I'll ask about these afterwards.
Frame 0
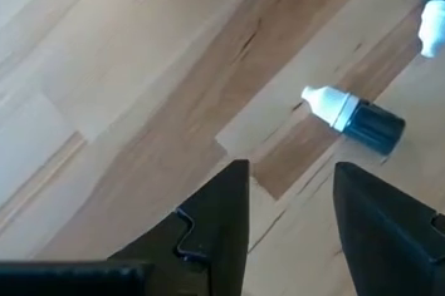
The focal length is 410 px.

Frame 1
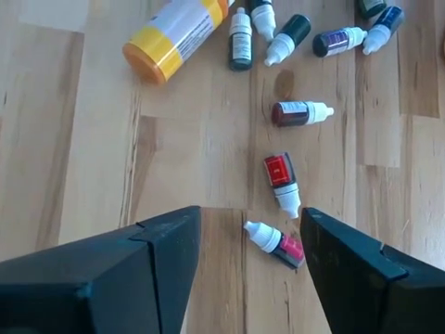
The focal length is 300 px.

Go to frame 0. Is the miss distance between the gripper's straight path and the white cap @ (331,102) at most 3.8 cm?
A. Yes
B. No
A
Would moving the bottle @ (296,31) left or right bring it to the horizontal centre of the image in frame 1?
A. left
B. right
A
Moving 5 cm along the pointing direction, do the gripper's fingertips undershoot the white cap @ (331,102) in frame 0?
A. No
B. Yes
B
